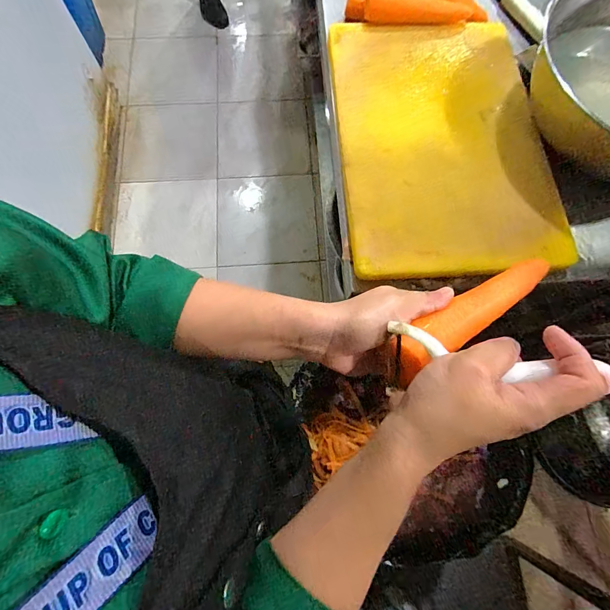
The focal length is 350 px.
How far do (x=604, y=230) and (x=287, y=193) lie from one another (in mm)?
1201

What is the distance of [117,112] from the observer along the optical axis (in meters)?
1.548

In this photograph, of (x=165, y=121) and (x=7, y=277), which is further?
(x=165, y=121)

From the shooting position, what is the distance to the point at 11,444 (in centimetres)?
15.1

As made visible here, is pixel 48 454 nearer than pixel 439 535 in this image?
Yes

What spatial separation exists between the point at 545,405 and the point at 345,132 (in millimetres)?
452

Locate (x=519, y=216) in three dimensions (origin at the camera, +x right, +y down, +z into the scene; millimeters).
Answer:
(307, -127, 505)

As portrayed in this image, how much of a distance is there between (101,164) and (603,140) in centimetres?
160.1

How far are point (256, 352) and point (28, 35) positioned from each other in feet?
4.427

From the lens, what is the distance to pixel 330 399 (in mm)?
796

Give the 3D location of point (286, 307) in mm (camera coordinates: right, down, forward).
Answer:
(-15, 2, 289)

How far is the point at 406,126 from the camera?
1.767ft

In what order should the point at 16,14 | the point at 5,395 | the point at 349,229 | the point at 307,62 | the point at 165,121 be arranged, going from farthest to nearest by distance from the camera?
the point at 165,121 → the point at 307,62 → the point at 16,14 → the point at 349,229 → the point at 5,395

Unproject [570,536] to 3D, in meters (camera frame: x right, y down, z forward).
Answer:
(0.855, 0.745, 1.136)

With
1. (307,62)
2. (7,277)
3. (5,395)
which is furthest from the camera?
(307,62)

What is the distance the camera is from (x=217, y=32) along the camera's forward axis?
5.968 feet

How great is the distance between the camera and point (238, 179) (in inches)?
61.13

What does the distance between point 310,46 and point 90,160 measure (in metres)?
0.989

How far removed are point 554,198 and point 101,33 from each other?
82.36 inches

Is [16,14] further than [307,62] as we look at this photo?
No

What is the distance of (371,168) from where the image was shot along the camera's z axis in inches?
19.95

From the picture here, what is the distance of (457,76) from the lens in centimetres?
57.4

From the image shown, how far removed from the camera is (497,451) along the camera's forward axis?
2.513ft
